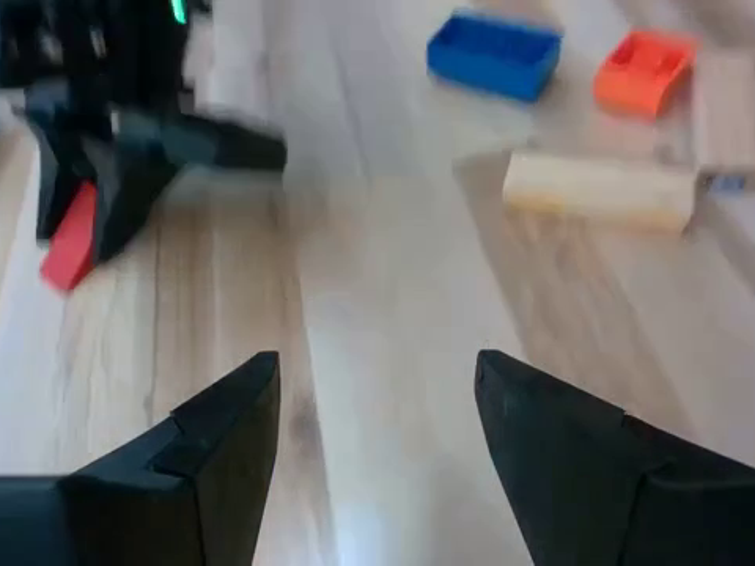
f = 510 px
Would rotating the camera to the left push the red block @ (x=65, y=268) further from the centre of view? no
If you push the red block @ (x=65, y=268) sideways from its left side, as seen from the camera, does it move away from the gripper or toward the gripper? toward the gripper
